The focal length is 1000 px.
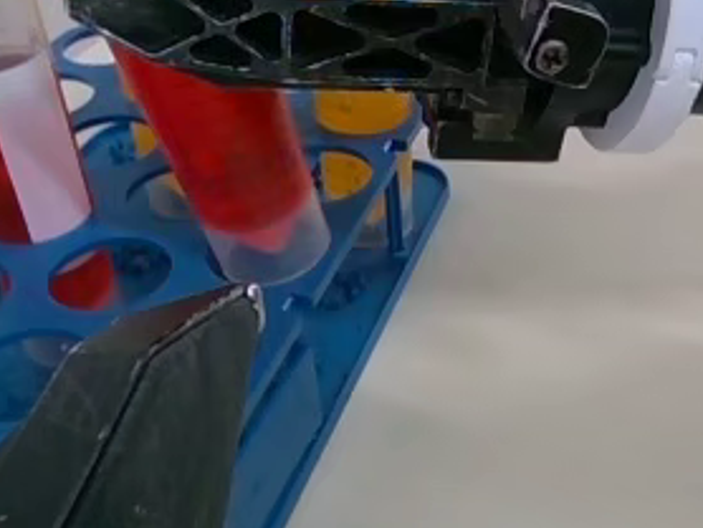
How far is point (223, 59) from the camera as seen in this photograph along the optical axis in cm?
18.3

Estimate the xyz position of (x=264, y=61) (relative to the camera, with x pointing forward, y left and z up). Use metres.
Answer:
(0.181, 0.015, 0.036)

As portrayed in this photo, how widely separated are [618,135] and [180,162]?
8.9cm

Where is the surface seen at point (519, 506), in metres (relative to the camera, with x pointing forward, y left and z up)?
(0.229, -0.039, -0.057)

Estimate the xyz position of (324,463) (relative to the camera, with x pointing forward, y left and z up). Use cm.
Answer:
(24.7, 0.6, -4.9)

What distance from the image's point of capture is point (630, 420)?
24.6 cm

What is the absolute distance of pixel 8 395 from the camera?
0.724 feet

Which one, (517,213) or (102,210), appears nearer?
(102,210)

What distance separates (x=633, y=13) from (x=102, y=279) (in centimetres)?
13.8

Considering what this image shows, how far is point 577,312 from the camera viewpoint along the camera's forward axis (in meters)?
0.280

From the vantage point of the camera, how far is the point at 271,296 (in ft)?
0.739

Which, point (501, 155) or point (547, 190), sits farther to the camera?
point (547, 190)

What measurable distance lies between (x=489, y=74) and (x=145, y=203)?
0.342 ft

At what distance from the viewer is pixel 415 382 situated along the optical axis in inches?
10.45

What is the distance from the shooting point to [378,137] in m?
0.272

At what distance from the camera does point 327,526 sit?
232 mm

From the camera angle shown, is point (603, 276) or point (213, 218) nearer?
point (213, 218)

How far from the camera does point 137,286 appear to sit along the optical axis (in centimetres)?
24.5

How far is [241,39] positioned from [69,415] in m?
0.117

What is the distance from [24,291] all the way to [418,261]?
0.118 m

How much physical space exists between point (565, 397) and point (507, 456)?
0.024 metres
